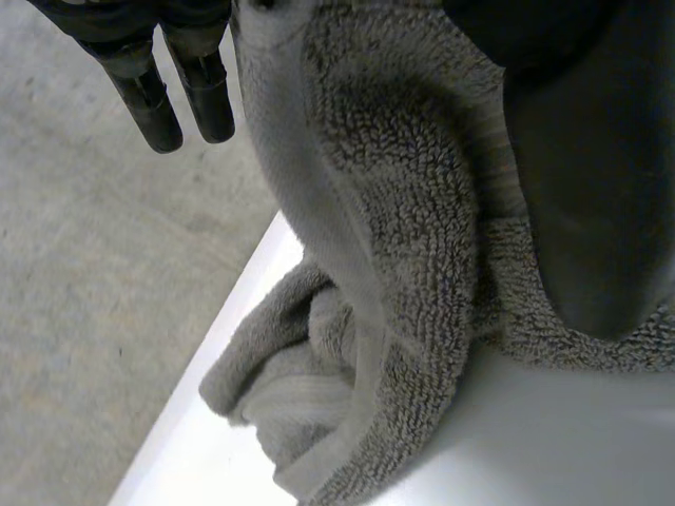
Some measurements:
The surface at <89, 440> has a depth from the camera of 0.590 m.
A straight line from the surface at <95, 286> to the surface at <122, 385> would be 0.156 m long.
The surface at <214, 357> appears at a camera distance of 0.572 m.
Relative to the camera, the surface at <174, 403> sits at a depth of 0.604 m.
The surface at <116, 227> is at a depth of 0.650 m.
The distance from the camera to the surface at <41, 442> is 0.563 m.
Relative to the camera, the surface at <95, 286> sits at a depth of 0.623 m.
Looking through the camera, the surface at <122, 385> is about 0.620 m away.
